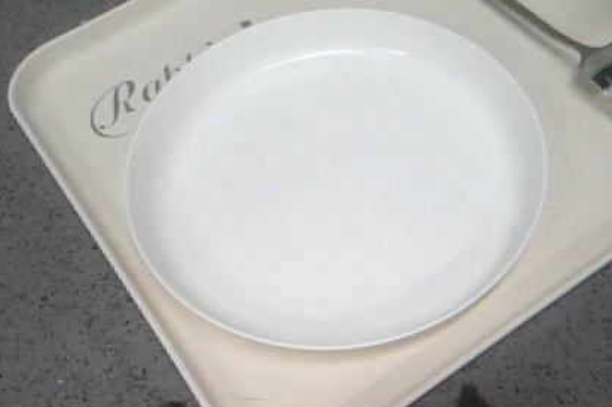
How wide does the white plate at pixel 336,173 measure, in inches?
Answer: ~7.2 in
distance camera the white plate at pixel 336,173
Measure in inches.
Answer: ~13.4 in
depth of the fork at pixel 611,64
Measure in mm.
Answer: ~341 mm
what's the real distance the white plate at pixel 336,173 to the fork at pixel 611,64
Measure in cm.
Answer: ~13.7 cm
